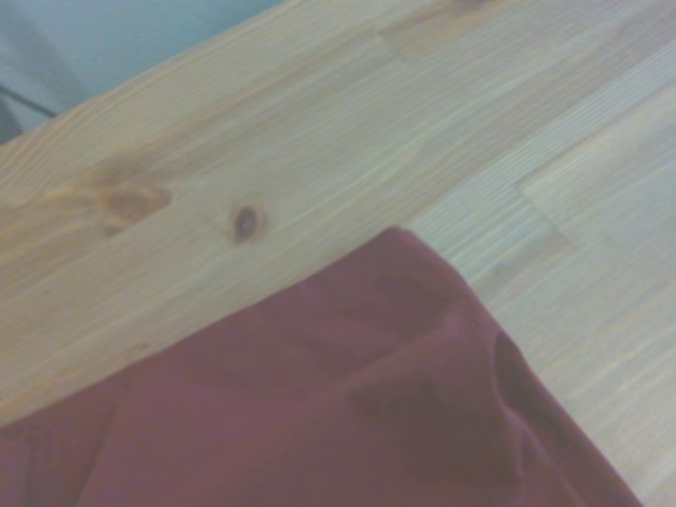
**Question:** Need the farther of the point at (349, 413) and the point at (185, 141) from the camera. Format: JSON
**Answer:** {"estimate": "point at (185, 141)"}

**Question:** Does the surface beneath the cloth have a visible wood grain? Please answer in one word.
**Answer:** Yes

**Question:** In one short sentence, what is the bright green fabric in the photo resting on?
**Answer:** The fabric is in fact a dark reddish maroon, and it rests on a light wooden surface.

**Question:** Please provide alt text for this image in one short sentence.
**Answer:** A piece of maroon fabric lies on a pale wooden surface with visible knots.

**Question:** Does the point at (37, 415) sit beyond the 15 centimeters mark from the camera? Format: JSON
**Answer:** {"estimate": true}

